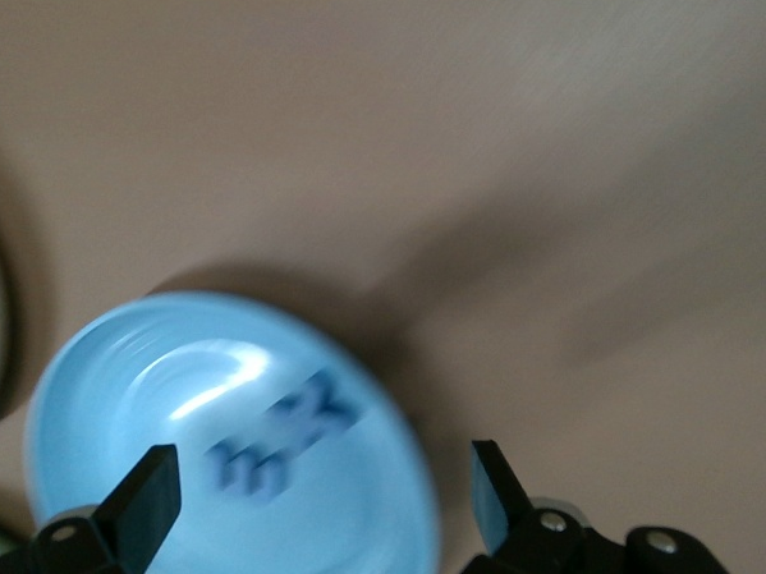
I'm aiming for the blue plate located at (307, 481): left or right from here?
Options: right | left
left

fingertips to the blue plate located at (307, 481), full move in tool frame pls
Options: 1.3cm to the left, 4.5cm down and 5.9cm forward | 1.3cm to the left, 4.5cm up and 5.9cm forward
1.3cm to the left, 4.5cm down and 5.9cm forward

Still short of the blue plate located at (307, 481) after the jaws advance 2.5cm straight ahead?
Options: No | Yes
Yes

